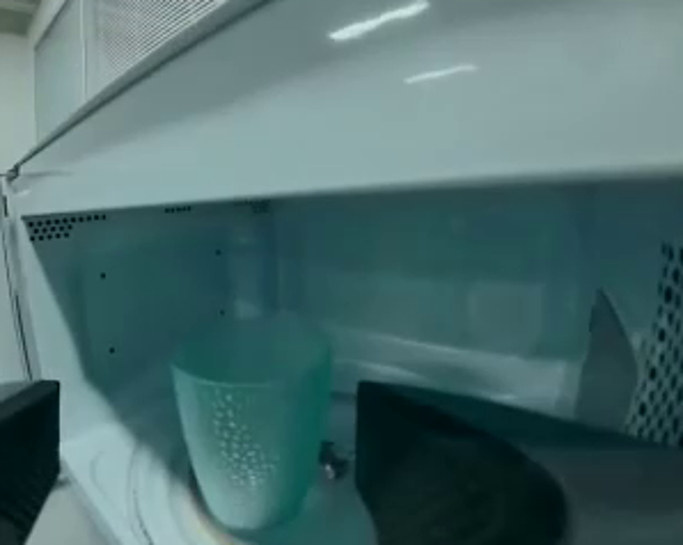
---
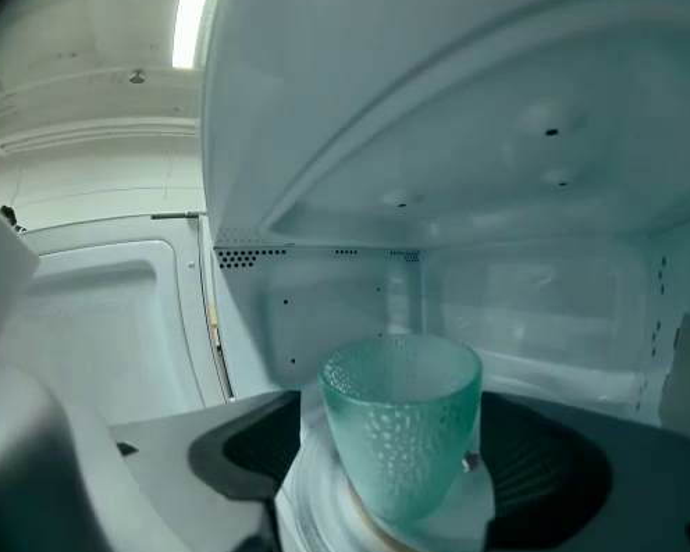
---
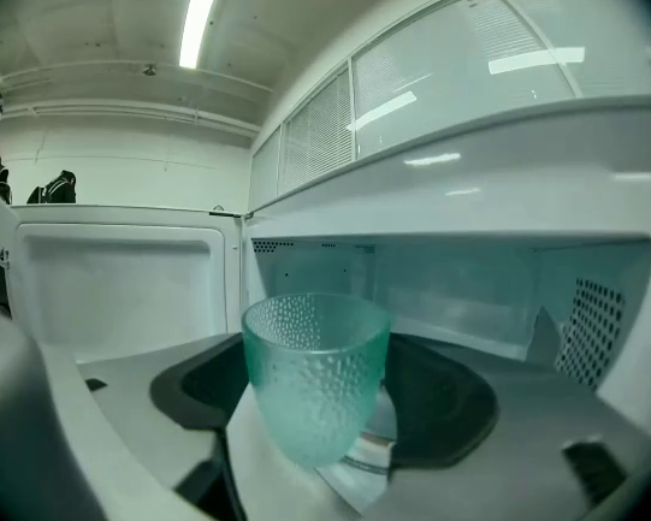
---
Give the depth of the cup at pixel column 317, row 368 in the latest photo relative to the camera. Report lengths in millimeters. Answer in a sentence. From the lens, the cup at pixel column 317, row 368 in the latest photo is about 65 mm away.
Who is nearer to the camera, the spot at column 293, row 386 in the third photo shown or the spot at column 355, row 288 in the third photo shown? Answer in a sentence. Of the spot at column 293, row 386 in the third photo shown and the spot at column 355, row 288 in the third photo shown, the one in front from the camera's view is the spot at column 293, row 386 in the third photo shown.
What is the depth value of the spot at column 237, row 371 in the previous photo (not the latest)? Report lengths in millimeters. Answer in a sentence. The distance from the camera to the spot at column 237, row 371 in the previous photo (not the latest) is 176 mm.
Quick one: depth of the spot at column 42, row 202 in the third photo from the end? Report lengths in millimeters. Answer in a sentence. The photo places the spot at column 42, row 202 in the third photo from the end at a depth of 121 mm.
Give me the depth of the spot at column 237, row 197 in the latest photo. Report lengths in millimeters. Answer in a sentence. The spot at column 237, row 197 in the latest photo lies at roughly 2566 mm from the camera.
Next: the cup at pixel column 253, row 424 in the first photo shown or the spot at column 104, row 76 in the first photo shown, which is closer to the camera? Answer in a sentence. Of the cup at pixel column 253, row 424 in the first photo shown and the spot at column 104, row 76 in the first photo shown, nearest the camera position is the cup at pixel column 253, row 424 in the first photo shown.
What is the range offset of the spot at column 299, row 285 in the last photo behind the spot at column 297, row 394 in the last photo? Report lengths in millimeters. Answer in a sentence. The distance from the camera to the spot at column 299, row 285 in the last photo exceeds that to the spot at column 297, row 394 in the last photo by 223 mm.
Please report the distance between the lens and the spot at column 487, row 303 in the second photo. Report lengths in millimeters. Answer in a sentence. The camera sees the spot at column 487, row 303 in the second photo at a depth of 230 mm.
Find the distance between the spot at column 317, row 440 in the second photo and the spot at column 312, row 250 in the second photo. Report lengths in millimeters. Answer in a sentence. In the real scene, the spot at column 317, row 440 in the second photo and the spot at column 312, row 250 in the second photo are separated by 182 mm, point to point.
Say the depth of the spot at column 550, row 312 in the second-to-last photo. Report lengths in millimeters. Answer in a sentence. The spot at column 550, row 312 in the second-to-last photo sits 164 mm from the camera.
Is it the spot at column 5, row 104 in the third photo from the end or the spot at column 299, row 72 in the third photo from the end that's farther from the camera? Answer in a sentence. As for the spot at column 5, row 104 in the third photo from the end and the spot at column 299, row 72 in the third photo from the end, the farther away is the spot at column 5, row 104 in the third photo from the end.
